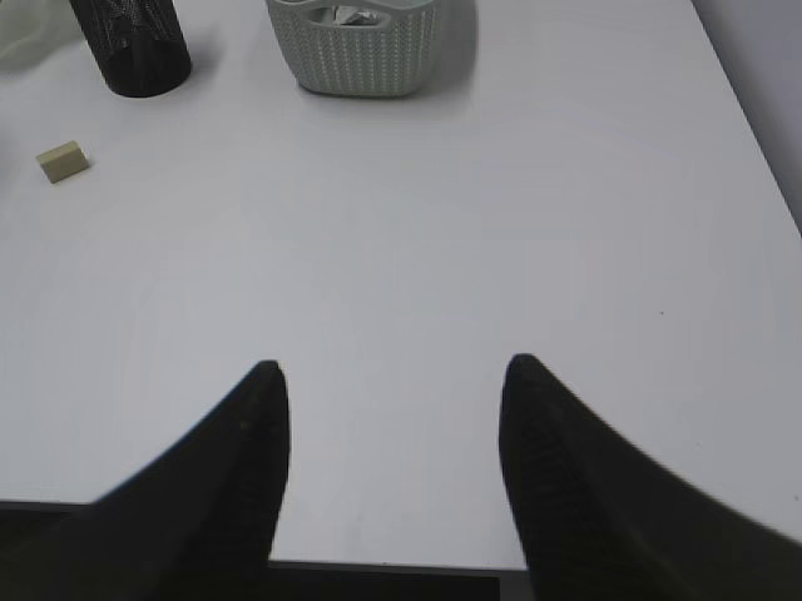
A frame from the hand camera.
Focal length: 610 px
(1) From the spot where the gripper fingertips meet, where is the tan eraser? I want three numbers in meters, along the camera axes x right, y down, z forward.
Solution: (-0.257, -0.113, 0.349)
